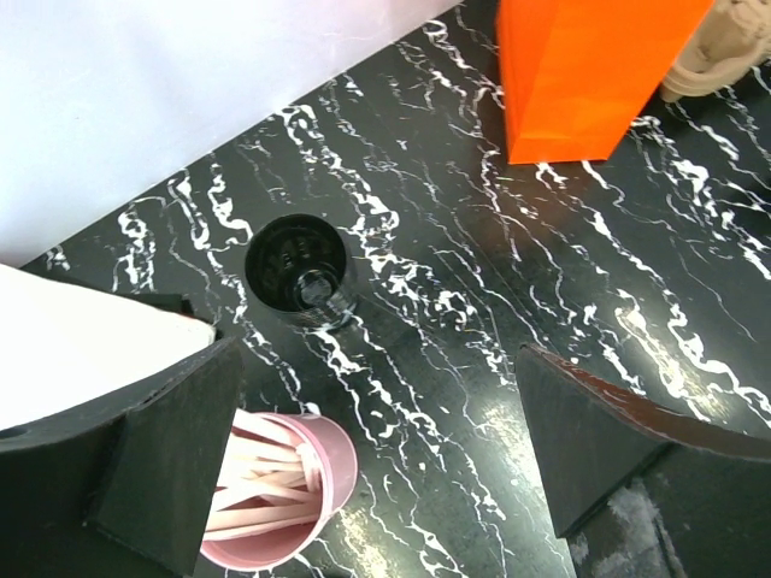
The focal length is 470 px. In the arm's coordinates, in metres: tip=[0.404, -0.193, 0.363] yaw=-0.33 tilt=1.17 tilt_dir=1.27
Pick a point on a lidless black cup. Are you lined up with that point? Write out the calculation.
Lidless black cup: pixel (301, 273)
Going straight down, the gripper lands at: (407, 414)
Error right in the image: about -0.105 m
Error up in the image: about 0.132 m
Image right, in the arm's axes = (cos(yaw), sin(yaw)) = (cos(-0.33), sin(-0.33)) = (0.946, -0.324)
Image up, in the arm's axes = (-sin(yaw), cos(yaw)) = (0.324, 0.946)
Move = error right * image right + error up * image up = -0.105 * (0.946, -0.324) + 0.132 * (0.324, 0.946) = (-0.057, 0.159) m
Goal = tip + move = (0.404, -0.193) + (-0.057, 0.159) = (0.347, -0.034) m
Length of the move = sqrt((-0.057)^2 + 0.159^2) = 0.169 m
Lined up (within 0.02 m)? 0.169 >= 0.02, so no
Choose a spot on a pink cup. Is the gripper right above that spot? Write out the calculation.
Pink cup: pixel (253, 553)
Going straight down, the gripper lands at: (407, 414)
Error right in the image: about -0.109 m
Error up in the image: about -0.106 m
Image right, in the arm's axes = (cos(yaw), sin(yaw)) = (cos(-0.33), sin(-0.33)) = (0.946, -0.324)
Image up, in the arm's axes = (-sin(yaw), cos(yaw)) = (0.324, 0.946)
Move = error right * image right + error up * image up = -0.109 * (0.946, -0.324) + (-0.106) * (0.324, 0.946) = (-0.137, -0.065) m
Goal = tip + move = (0.404, -0.193) + (-0.137, -0.065) = (0.267, -0.258) m
Length of the move = sqrt((-0.137)^2 + (-0.065)^2) = 0.152 m
Lined up (within 0.02 m)? 0.152 >= 0.02, so no
